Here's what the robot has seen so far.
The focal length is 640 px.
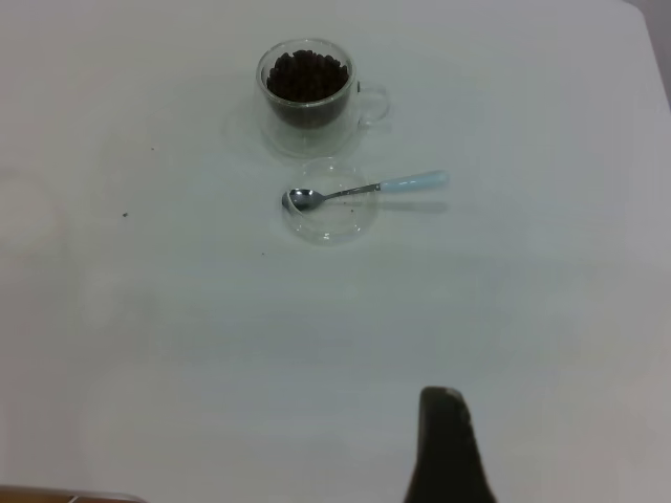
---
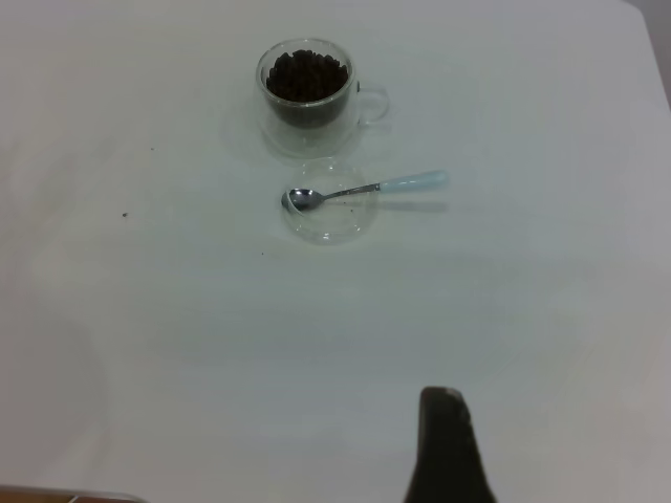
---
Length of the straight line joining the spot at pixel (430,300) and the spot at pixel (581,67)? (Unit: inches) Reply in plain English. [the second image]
That's roughly 12.5 inches.
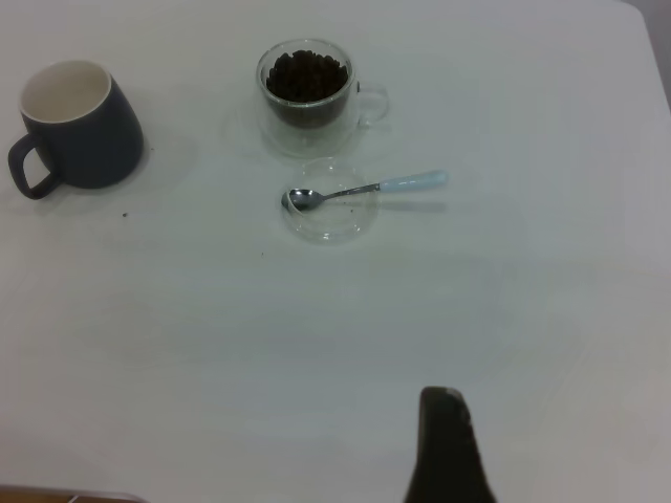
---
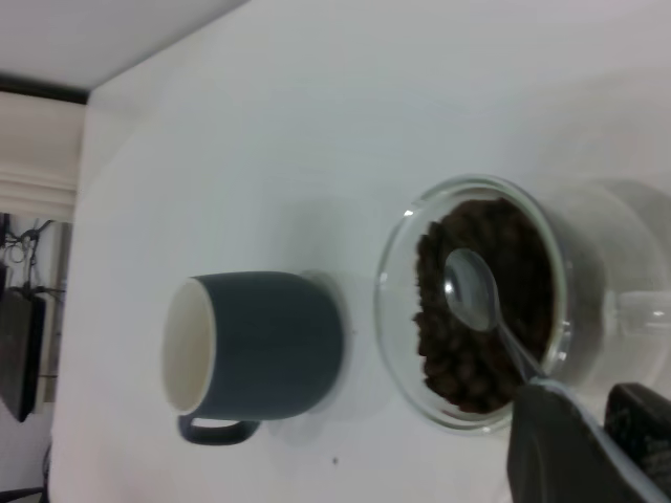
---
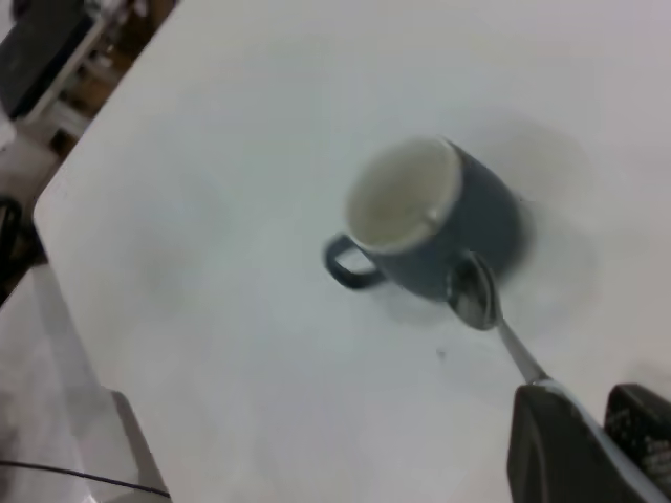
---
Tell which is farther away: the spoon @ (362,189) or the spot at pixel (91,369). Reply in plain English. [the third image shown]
The spoon @ (362,189).
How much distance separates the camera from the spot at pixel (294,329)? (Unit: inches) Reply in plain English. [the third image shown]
Roughly 20.1 inches from the viewpoint.
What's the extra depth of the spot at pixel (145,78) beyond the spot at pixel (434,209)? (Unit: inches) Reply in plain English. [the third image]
Close to 3.9 inches.
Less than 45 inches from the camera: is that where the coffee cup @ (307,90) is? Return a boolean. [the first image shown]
True
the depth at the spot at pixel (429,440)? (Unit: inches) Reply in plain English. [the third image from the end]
Looks like 4.0 inches.
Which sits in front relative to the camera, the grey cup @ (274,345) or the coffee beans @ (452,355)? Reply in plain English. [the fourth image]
Going with the coffee beans.
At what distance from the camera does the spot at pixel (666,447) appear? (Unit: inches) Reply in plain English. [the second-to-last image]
Roughly 4.1 inches from the viewpoint.
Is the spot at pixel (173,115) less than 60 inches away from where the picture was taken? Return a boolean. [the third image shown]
True
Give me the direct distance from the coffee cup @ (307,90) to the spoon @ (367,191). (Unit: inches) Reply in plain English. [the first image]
About 4.1 inches apart.
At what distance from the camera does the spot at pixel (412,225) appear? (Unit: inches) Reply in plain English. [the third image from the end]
The camera is 22.1 inches from the spot at pixel (412,225).
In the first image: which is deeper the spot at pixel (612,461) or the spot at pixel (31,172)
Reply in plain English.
The spot at pixel (31,172) is deeper.
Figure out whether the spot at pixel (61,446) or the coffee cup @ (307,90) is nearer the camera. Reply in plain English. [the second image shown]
The spot at pixel (61,446) is closer to the camera.
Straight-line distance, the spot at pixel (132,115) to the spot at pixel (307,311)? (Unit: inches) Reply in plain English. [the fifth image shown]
About 18.0 inches.
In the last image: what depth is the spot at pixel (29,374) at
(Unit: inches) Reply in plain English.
Close to 43.9 inches.
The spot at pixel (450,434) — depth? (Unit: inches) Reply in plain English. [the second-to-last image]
The spot at pixel (450,434) sits about 12.5 inches away.
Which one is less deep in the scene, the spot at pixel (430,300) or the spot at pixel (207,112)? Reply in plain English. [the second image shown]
The spot at pixel (430,300) is the nearer one.
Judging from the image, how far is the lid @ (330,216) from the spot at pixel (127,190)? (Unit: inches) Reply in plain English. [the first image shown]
7.5 inches
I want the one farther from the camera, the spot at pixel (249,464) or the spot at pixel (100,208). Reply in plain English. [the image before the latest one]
The spot at pixel (100,208) is farther.
